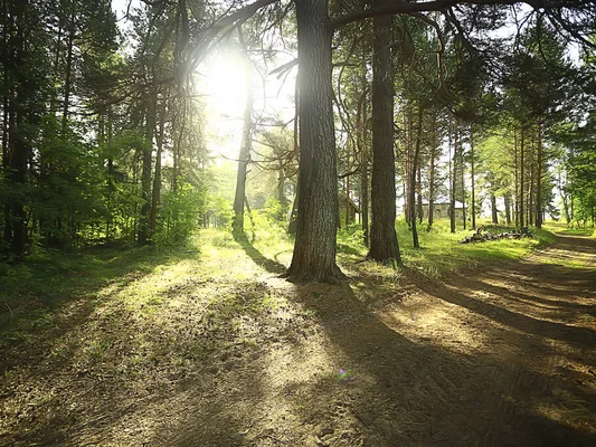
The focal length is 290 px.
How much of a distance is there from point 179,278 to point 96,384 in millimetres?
3802

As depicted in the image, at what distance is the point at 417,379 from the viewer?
9.16 feet

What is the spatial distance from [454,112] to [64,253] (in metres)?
12.2

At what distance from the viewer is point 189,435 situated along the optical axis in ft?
6.82

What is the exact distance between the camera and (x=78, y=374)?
2.73 meters

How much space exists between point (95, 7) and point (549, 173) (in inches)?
1640

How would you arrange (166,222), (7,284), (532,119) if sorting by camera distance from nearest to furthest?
(7,284)
(532,119)
(166,222)

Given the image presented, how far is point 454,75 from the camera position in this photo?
738cm

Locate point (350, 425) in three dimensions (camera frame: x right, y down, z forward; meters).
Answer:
(0.39, 1.52, 2.17)

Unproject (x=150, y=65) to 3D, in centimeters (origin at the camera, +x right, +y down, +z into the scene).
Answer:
(-334, -356, 635)

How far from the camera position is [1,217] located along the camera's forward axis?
6.30m

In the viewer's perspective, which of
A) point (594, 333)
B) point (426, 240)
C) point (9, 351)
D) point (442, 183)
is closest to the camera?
point (9, 351)

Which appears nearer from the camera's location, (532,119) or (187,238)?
(532,119)

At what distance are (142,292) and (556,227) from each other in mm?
53222

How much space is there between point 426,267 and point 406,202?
2559 centimetres

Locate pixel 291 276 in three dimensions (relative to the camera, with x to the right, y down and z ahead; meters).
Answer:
(-0.16, 1.12, 6.06)

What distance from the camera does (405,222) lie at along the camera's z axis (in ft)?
74.8

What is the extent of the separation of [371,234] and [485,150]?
91.8ft

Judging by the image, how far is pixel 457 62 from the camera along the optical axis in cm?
707

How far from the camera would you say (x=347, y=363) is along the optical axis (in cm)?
310

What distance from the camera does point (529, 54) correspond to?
20.6 ft

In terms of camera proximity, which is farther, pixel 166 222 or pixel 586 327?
pixel 166 222

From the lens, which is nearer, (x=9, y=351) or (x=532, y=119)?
(x=9, y=351)
